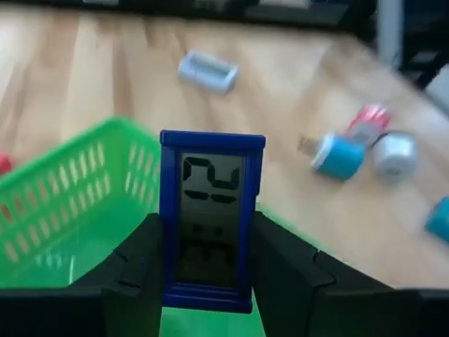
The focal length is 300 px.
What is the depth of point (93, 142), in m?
0.175
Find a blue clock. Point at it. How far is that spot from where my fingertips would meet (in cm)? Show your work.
Where the fingertips would meet: pixel (208, 224), depth ≈ 11.0 cm
Blue clock: pixel (211, 229), depth ≈ 9.5 cm
Ahead = object depth - fingertip depth = 9.5 - 11.0 = -1.5 cm
Right of the fingertips ≈ 0.0 cm
Down from the fingertips ≈ -0.1 cm
Total distance = √(ahead² + right² + down²) = √((-1.5)² + 0.0² + (-0.1)²) = 1.5 cm
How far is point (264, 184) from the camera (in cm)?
24.8
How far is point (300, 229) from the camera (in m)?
0.221
